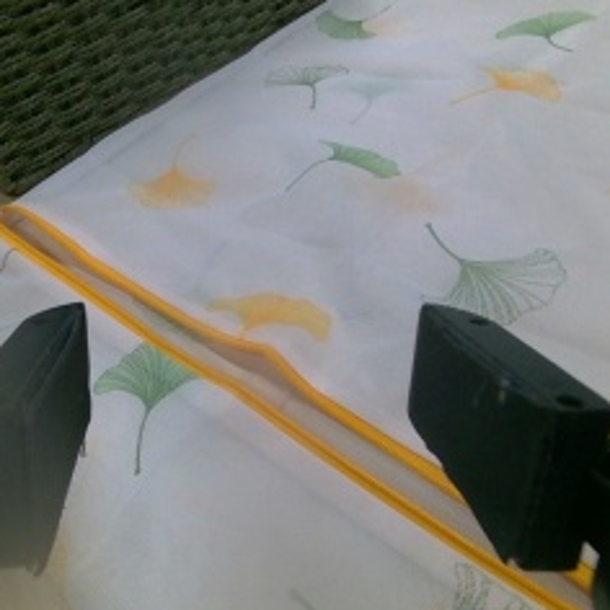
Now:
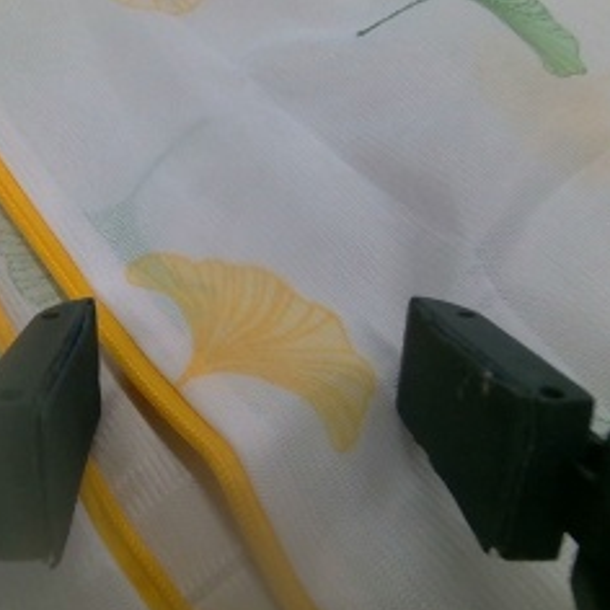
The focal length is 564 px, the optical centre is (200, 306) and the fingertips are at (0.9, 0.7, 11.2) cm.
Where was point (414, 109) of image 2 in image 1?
[321, 212]
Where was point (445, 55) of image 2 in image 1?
[330, 186]
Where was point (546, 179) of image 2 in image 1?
[389, 219]
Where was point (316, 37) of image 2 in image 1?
[266, 196]
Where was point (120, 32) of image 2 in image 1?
[171, 220]
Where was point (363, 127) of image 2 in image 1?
[299, 226]
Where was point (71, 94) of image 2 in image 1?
[156, 251]
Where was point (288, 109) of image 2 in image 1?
[262, 229]
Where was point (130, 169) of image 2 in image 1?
[194, 272]
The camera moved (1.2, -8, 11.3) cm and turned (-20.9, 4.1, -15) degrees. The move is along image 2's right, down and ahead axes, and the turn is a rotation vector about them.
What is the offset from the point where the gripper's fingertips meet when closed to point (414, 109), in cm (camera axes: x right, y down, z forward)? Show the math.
Match in image 1: (321, 212)
Lens distortion: small
Corrected for the turn = (321, 212) rotated by (20.9, -4.1, 15) degrees = (343, 18)
Shift in y = 18 - 109 = -91 px
Pixels from centre = 18 - 306 = -288 px
Depth = (focal length * move down - pixels from centre * move ahead) / shift = (564 * (-8) - (-288) * 11.3) / (-91) = (-4512 - (-3254.4)) / (-91) = -1257.6 / (-91) = 13.8 cm
Right of the camera = (x - centre x) * depth / focal length = (414 - 200) * 13.8 / 564 = 5.2 cm
Down from the camera = (y - centre y) * depth / focal length = (109 - 306) * 13.8 / 564 = -4.8 cm
From the fingertips = (right, down, depth) - fingertips = (5.2, -4.8, 13.8) - (0.9, 0.7, 11.2) = (4.3, -5.5, 2.6) cm
Between the fingers? no
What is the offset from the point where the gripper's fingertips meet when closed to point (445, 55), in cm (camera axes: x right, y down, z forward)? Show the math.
Match in image 1: (330, 186)
Lens distortion: small
Corrected for the turn = (330, 186) rotated by (20.9, -4.1, 15) degrees = (363, -11)
Shift in x = 363 - 445 = -82 px
Pixels from centre = 363 - 200 = 163 px
Depth = (focal length * move right - pixels from centre * move ahead) / shift = (564 * 1.2 - 163 * 11.3) / (-82) = (676.8 - 1841.9) / (-82) = -1165.1 / (-82) = 14.2 cm
Right of the camera = (x - centre x) * depth / focal length = (445 - 200) * 14.2 / 564 = 6.2 cm
Down from the camera = (y - centre y) * depth / focal length = (55 - 306) * 14.2 / 564 = -6.3 cm
From the fingertips = (right, down, depth) - fingertips = (6.2, -6.3, 14.2) - (0.9, 0.7, 11.2) = (5.3, -7.0, 3.0) cm
Between the fingers? no
